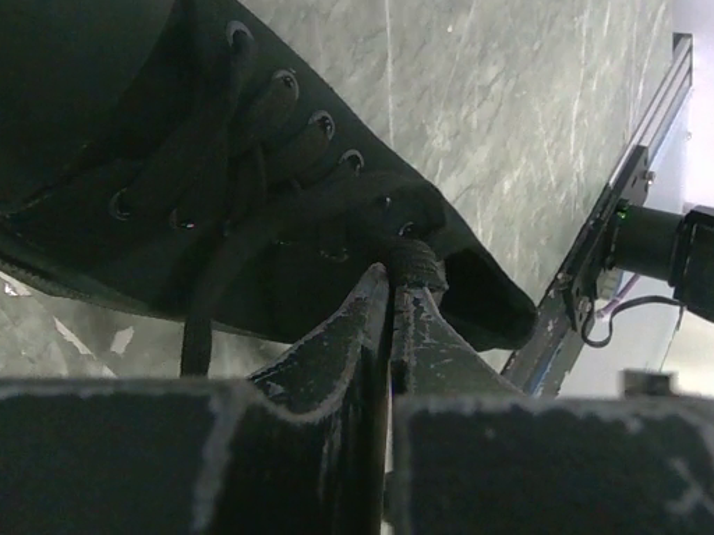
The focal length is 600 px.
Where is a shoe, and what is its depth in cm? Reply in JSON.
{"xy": [80, 110], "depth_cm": 12.3}
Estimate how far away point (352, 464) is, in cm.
6.1
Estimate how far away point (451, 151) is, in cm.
32.2
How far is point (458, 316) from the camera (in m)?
0.241
